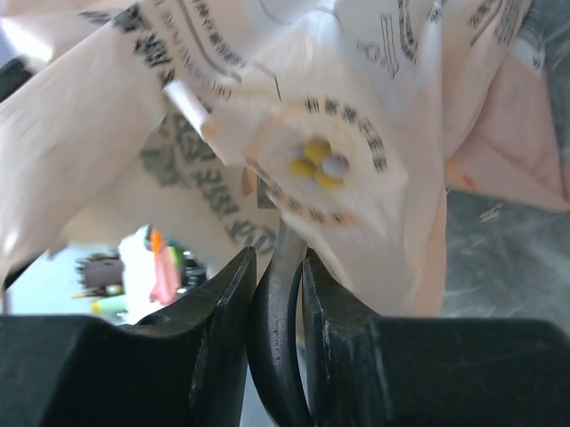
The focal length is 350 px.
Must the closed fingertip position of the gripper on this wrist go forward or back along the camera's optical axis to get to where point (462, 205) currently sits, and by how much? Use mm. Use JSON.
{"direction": "forward", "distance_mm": 67}

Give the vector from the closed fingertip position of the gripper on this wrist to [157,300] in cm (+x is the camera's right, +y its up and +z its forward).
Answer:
(-33.1, -20.3, 72.2)

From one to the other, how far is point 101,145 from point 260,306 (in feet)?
0.236

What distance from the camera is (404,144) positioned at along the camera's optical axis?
12.0cm

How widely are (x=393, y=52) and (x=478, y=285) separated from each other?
0.153 meters

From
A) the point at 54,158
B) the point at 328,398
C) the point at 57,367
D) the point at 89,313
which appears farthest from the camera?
the point at 89,313

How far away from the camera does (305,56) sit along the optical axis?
4.58 inches

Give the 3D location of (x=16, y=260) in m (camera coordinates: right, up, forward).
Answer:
(-0.074, -0.013, 0.093)

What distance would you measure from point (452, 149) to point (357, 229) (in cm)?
7.9

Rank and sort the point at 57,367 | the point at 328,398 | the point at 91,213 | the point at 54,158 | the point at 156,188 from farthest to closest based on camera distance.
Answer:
1. the point at 156,188
2. the point at 91,213
3. the point at 54,158
4. the point at 328,398
5. the point at 57,367

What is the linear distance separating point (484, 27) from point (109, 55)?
0.474 ft

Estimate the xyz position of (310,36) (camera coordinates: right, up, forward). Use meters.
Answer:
(0.006, 0.059, 0.117)

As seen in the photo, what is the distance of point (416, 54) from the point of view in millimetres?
129

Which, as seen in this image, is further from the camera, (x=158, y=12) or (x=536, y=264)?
(x=536, y=264)

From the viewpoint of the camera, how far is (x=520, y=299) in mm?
189

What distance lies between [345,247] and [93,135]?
86mm

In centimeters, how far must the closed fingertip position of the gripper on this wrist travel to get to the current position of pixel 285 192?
4.0

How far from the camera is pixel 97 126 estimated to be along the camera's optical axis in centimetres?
10.8

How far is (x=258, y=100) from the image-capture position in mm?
118

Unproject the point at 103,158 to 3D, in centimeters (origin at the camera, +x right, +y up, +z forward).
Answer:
(-6.0, 1.7, 11.0)

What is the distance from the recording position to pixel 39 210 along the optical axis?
0.315 feet

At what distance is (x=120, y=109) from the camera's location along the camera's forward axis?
112 millimetres

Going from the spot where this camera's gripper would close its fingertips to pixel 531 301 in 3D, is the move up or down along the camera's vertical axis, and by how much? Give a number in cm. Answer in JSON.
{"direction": "down", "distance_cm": 2.9}

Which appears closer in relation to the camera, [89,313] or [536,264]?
[536,264]

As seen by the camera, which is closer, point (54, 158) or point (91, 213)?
point (54, 158)

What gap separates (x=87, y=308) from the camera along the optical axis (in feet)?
7.924

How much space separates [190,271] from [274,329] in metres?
0.644
